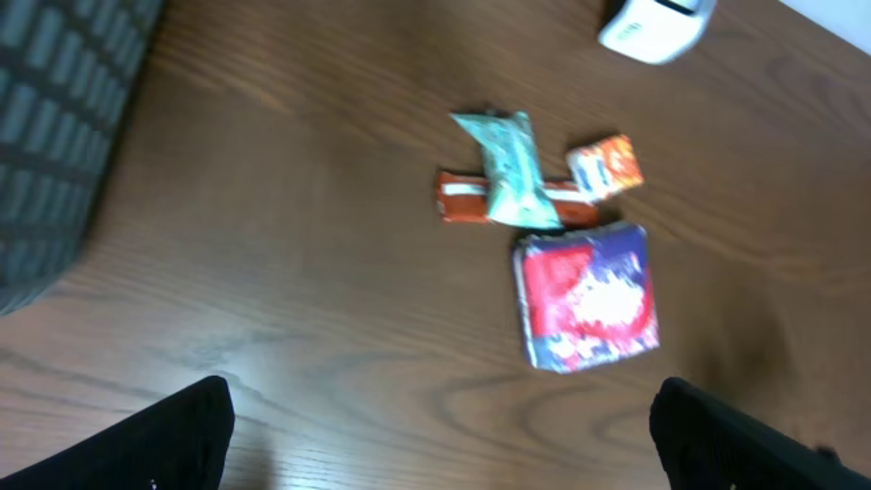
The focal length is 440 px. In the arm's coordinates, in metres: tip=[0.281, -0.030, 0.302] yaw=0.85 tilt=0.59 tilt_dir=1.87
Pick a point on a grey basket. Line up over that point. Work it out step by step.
Grey basket: pixel (74, 41)
Going straight down, the gripper lands at: (319, 295)
Offset right in the image ~ -0.137 m
Offset up in the image ~ 0.143 m
Image right, in the arm's axes = (cos(yaw), sin(yaw)) = (cos(0.85), sin(0.85)) = (0.660, 0.751)
Image up, in the arm's axes = (-sin(yaw), cos(yaw)) = (-0.751, 0.660)
Move = offset right * image right + offset up * image up = -0.137 * (0.660, 0.751) + 0.143 * (-0.751, 0.660) = (-0.198, -0.009) m
Goal = tip + move = (0.281, -0.030) + (-0.198, -0.009) = (0.083, -0.039) m
Length of the move = sqrt((-0.198)**2 + (-0.009)**2) = 0.198 m
Lined up to begin with (within 0.02 m)? 0.198 >= 0.02, so no
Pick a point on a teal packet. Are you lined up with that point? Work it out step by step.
Teal packet: pixel (521, 208)
Going straight down, the gripper lands at: (319, 295)
Offset right in the image ~ 0.164 m
Offset up in the image ~ 0.079 m
Image right, in the arm's axes = (cos(yaw), sin(yaw)) = (cos(0.85), sin(0.85)) = (0.660, 0.751)
Image up, in the arm's axes = (-sin(yaw), cos(yaw)) = (-0.751, 0.660)
Move = offset right * image right + offset up * image up = 0.164 * (0.660, 0.751) + 0.079 * (-0.751, 0.660) = (0.049, 0.175) m
Goal = tip + move = (0.281, -0.030) + (0.049, 0.175) = (0.330, 0.145) m
Length of the move = sqrt(0.049**2 + 0.175**2) = 0.182 m
Lined up (within 0.02 m)? 0.182 >= 0.02, so no
